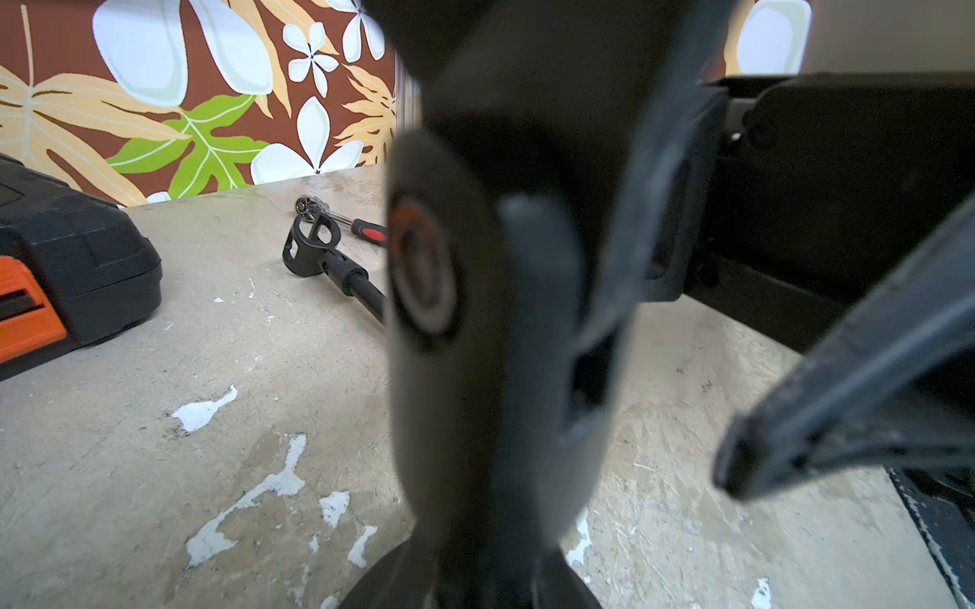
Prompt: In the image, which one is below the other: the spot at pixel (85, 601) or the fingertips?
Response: the spot at pixel (85, 601)

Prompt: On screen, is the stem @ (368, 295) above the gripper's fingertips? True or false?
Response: true

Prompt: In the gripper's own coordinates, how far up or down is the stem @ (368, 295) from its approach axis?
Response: down: 27 mm

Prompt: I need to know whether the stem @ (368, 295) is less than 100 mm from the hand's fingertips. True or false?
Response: false

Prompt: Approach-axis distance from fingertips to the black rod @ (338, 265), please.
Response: 194 mm

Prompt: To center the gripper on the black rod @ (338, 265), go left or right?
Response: left

